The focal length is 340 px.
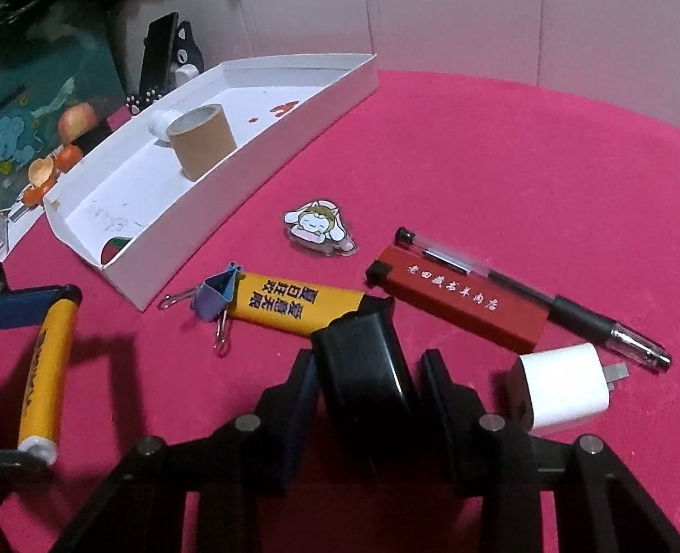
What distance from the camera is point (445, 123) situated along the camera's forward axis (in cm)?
24.1

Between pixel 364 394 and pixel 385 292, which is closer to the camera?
pixel 364 394

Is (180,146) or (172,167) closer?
(180,146)

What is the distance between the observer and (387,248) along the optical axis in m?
0.15

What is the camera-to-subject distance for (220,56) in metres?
0.44

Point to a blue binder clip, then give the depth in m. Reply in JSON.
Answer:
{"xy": [217, 296], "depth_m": 0.145}

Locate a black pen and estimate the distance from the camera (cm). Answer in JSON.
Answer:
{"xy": [537, 294], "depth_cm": 12.5}

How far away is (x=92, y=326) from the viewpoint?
0.595 feet

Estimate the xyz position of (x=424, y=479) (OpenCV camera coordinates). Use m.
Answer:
(0.027, 0.070, 0.100)

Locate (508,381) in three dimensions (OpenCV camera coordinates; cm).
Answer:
(6.0, 3.8, 10.8)

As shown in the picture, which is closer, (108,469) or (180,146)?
(108,469)

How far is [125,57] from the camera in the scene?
52.1 centimetres

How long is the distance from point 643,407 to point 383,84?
0.35 metres

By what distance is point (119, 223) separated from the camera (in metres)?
0.24

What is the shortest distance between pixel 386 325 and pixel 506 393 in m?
0.05

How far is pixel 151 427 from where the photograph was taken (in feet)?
0.43

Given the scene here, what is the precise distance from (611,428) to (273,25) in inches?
20.46

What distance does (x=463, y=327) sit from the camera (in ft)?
0.43

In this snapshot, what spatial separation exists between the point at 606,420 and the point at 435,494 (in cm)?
7.1

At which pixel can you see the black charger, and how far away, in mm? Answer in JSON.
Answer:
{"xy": [364, 377], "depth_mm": 106}
